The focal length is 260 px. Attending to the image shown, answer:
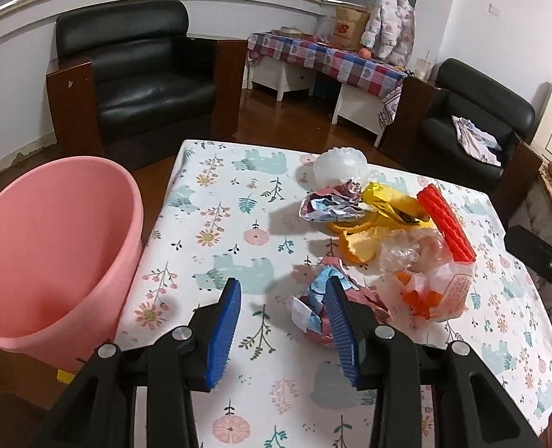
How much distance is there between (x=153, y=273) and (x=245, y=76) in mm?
2254

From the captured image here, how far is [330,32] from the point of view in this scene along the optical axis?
1607 mm

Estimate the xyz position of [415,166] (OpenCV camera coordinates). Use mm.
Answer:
(823, -338, 1358)

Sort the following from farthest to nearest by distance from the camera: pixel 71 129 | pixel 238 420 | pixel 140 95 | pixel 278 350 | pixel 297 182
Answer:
pixel 140 95 → pixel 71 129 → pixel 297 182 → pixel 278 350 → pixel 238 420

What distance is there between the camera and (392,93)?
1262 mm

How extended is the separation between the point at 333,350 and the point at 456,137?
142.5cm

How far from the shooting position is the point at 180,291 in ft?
0.630

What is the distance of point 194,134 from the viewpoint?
1154mm

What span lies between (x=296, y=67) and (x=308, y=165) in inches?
74.79

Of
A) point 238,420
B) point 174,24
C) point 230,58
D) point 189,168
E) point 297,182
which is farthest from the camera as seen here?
point 174,24

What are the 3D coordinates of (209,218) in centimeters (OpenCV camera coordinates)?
(-6.5, -0.6, 25.1)

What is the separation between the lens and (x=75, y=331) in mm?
121

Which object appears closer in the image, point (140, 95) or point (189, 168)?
point (189, 168)

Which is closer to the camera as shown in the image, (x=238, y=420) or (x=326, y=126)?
(x=238, y=420)

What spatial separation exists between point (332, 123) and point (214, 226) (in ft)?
5.668

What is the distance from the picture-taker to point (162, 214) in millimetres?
233

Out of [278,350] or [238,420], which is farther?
[278,350]

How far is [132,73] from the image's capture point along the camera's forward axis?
3.422 ft

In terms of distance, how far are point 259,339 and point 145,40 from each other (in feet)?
5.125

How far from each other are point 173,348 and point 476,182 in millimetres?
1487

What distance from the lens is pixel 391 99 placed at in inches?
50.28

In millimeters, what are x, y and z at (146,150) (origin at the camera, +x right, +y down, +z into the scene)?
(-567, -316, 1010)

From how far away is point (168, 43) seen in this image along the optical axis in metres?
1.111
